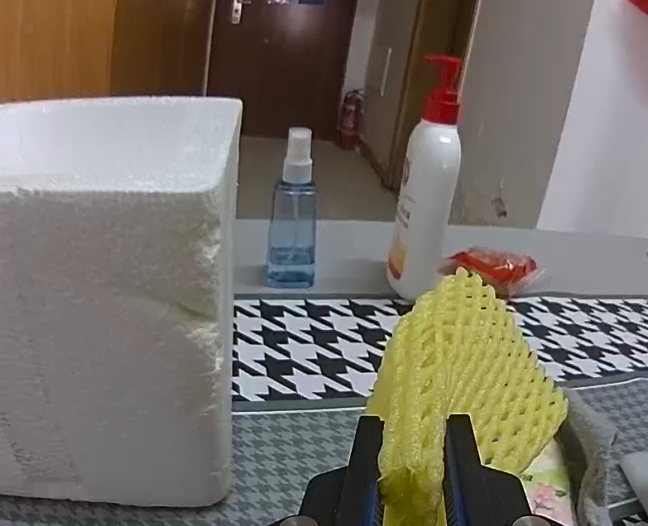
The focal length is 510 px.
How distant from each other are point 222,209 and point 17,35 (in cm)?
139.2

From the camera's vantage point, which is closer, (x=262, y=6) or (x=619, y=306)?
(x=619, y=306)

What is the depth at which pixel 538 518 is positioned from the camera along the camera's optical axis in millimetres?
73

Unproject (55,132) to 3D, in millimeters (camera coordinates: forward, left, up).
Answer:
(284, 172, 83)

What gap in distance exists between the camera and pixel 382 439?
102 mm

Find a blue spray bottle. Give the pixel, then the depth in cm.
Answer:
(291,218), 40.4 cm

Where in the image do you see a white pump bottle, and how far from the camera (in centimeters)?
(428, 194), 37.9 centimeters

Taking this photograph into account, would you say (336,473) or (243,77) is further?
(243,77)

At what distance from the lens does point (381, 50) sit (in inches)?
130.15

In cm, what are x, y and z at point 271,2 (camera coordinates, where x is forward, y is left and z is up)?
(338.2, 44.4, 190.1)

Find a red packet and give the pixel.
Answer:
(491, 265)

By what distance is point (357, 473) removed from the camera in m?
0.09

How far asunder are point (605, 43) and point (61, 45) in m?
1.50

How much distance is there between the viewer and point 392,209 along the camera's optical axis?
108.11 inches

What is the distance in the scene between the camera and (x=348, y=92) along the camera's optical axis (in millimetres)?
3764

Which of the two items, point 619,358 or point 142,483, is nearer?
point 142,483

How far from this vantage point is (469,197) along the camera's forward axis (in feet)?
6.45

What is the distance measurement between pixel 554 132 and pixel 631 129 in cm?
26.9

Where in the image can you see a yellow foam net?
[457,375]

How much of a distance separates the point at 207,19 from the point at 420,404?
3.66m

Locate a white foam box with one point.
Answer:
(51,302)

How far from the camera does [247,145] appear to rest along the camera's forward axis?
11.683 feet
